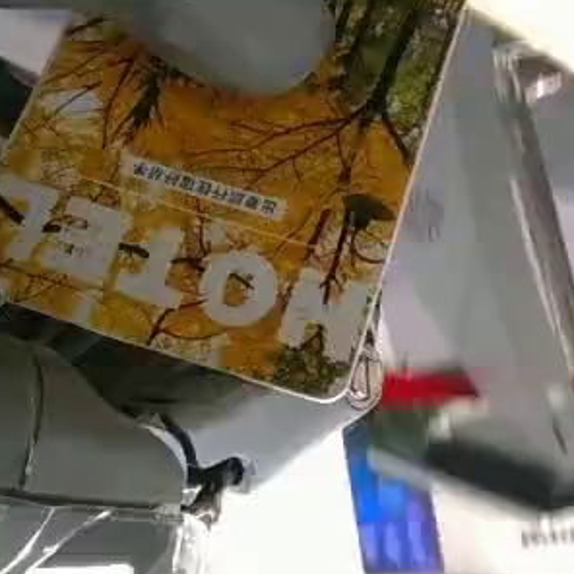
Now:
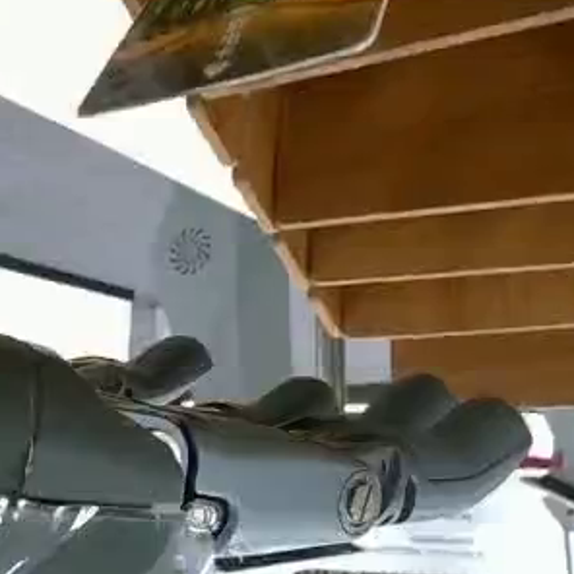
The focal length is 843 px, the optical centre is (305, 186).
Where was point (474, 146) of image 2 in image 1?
out of view
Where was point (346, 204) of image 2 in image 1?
out of view
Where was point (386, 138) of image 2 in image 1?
out of view
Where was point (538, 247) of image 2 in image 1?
out of view
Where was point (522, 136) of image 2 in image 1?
out of view
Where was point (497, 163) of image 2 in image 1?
out of view
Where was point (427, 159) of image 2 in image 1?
out of view
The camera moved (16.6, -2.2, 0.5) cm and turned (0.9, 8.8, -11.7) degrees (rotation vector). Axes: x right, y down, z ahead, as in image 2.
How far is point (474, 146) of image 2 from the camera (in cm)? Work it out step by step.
Same point in image 1: out of view, so can't triangulate
Depth by eye ≈ 20.2 cm
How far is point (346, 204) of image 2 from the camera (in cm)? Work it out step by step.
Same point in image 1: out of view, so can't triangulate
Depth by eye ≈ 21.1 cm
